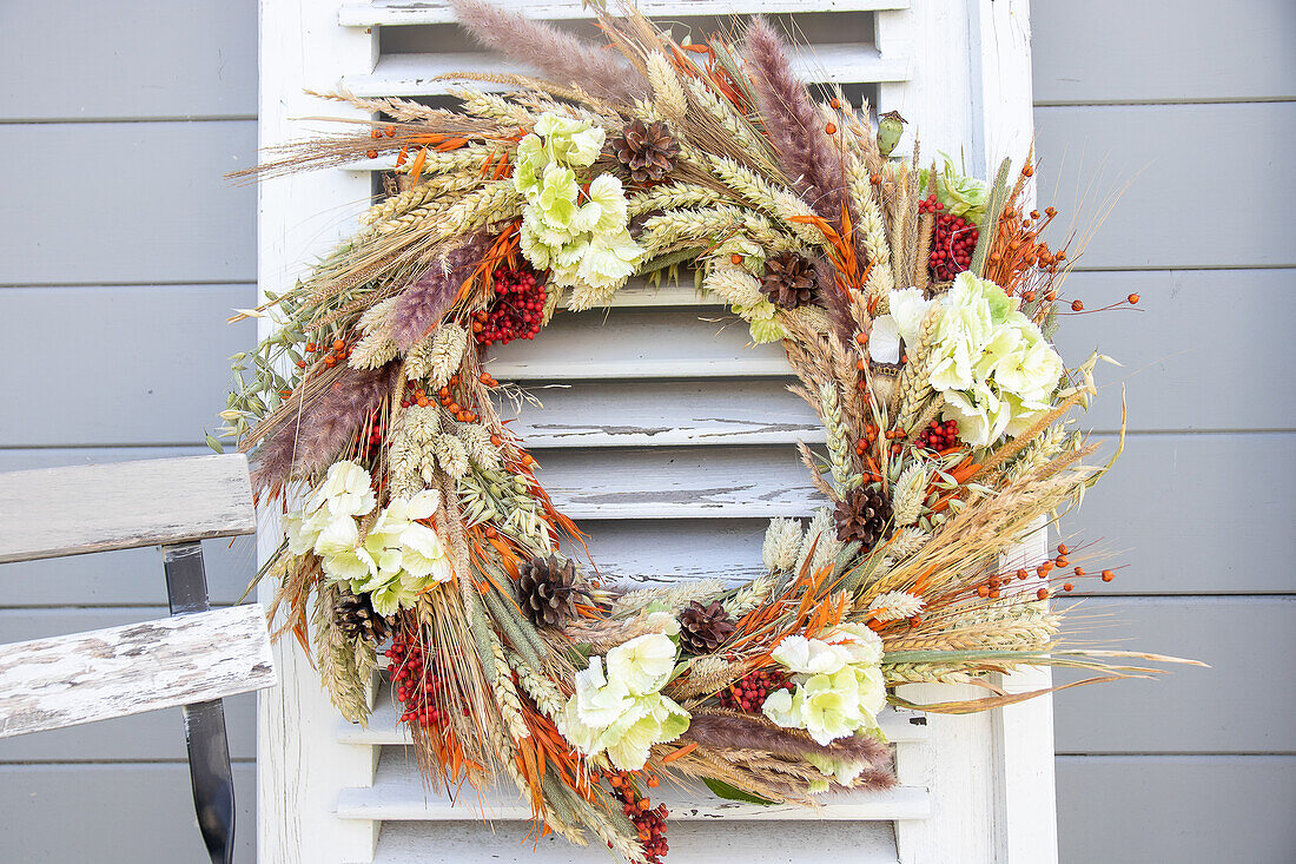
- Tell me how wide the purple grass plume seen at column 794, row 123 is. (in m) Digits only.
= 0.03
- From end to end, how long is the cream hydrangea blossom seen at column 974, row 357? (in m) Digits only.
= 0.11
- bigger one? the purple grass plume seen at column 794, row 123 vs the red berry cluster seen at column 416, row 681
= purple grass plume
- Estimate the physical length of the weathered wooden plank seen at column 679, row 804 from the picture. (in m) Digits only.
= 0.38
